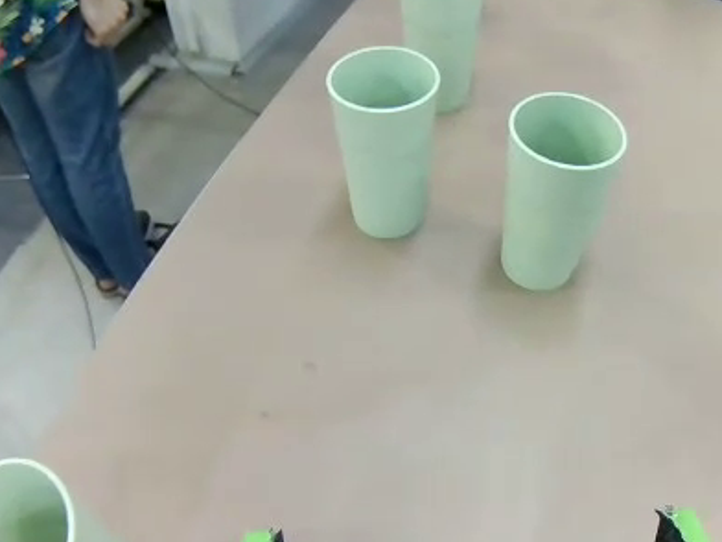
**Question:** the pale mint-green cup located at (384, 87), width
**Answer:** 0.075 meters

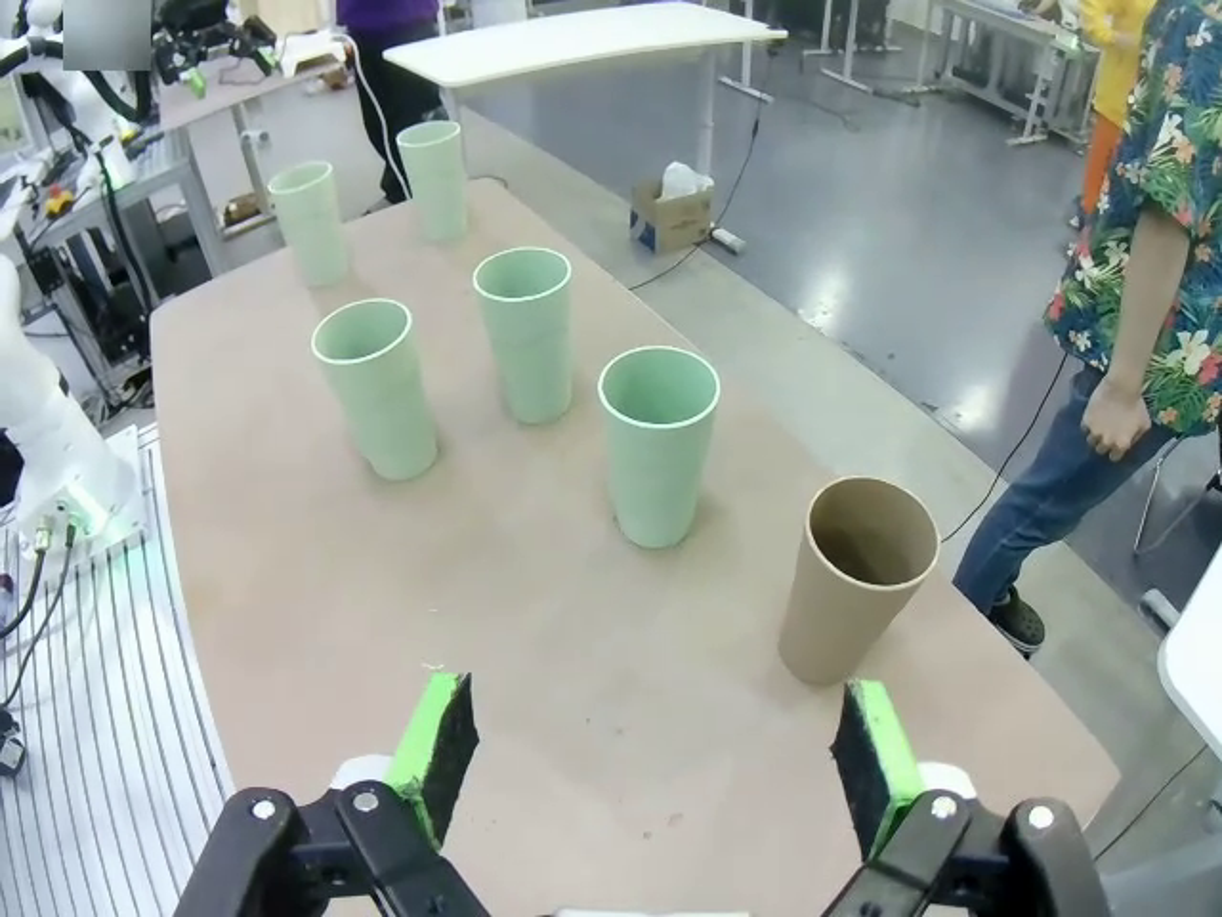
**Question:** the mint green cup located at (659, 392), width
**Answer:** 0.072 meters

